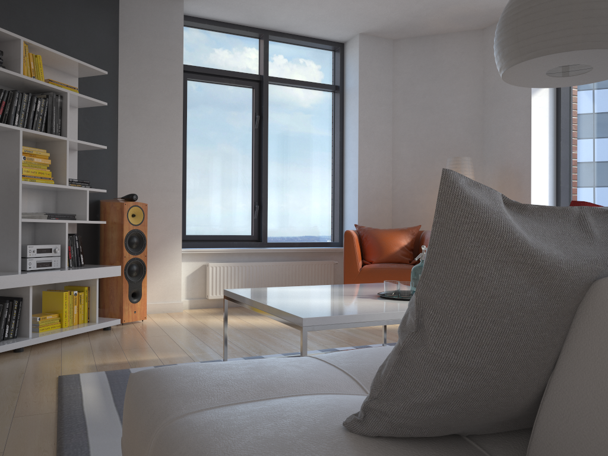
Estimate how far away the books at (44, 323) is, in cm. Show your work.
Edge pixels: (32, 325), (60, 320)
True size: about 19.9 cm
Apparent size = sqrt((60 - 32)^2 + (325 - 320)^2) = 28 px
Focal length: about 530 px
Distance = focal length * true size / apparent size = 530 * 19.9 / 28 = 376.7 cm
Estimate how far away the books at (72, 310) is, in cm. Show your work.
Edge pixels: (72, 290), (72, 325)
True size: about 25.7 cm
Apparent size = 325 - 290 = 35 px
Distance = focal length * true size / apparent size = 530 * 25.7 / 35 = 389.2 cm
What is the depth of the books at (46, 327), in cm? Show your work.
Edge pixels: (32, 330), (60, 325)
True size: about 20.1 cm
Apparent size = sqrt((60 - 32)^2 + (330 - 325)^2) = 28 px
Distance = focal length * true size / apparent size = 530 * 20.1 / 28 = 380.5 cm
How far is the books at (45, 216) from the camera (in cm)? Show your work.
Edge pixels: (21, 215), (75, 217)
True size: about 39.7 cm
Apparent size = sqrt((75 - 21)^2 + (217 - 215)^2) = 54 px
Distance = focal length * true size / apparent size = 530 * 39.7 / 54 = 389.6 cm
